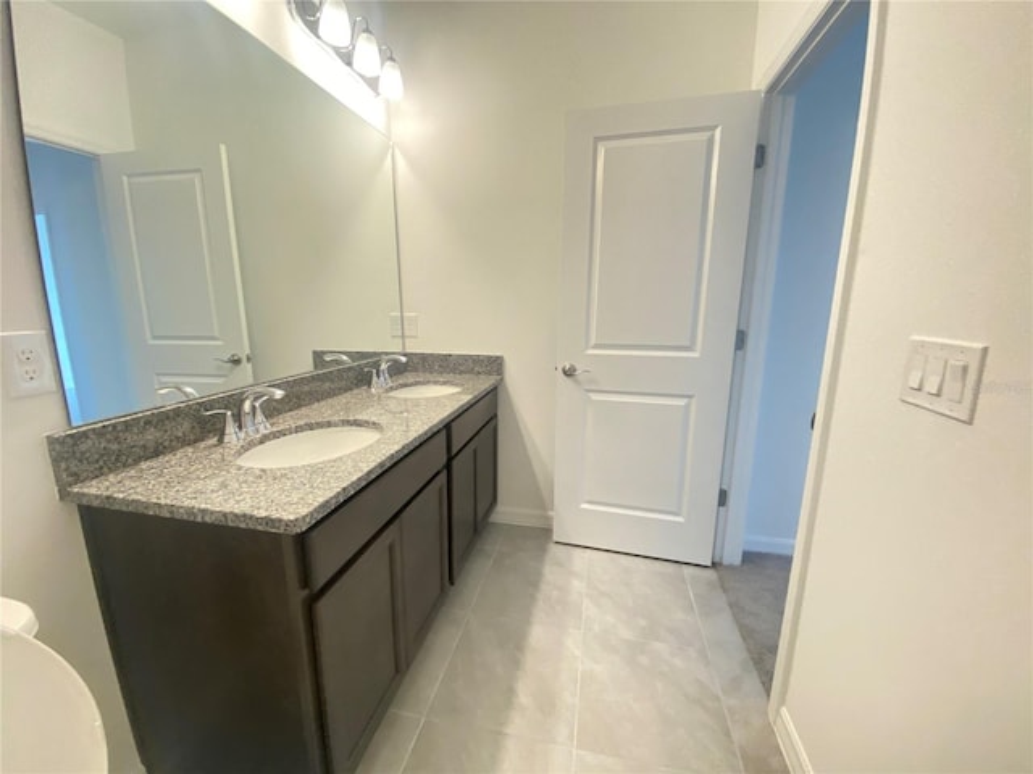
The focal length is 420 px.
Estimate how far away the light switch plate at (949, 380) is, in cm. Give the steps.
Endpoints: (952, 339), (937, 414)
True span ≈ 12.0 cm
Span in the image = √((952 - 937)² + (414 - 339)²) = 76 px
Distance = focal length · true span / span in the image = 420 · 12.0 / 76 = 66.3 cm
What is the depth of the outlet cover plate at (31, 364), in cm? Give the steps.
Endpoints: (27, 331), (27, 396)
True span ≈ 12.4 cm
Span in the image = 396 - 331 = 65 px
Distance = focal length · true span / span in the image = 420 · 12.4 / 65 = 80.1 cm
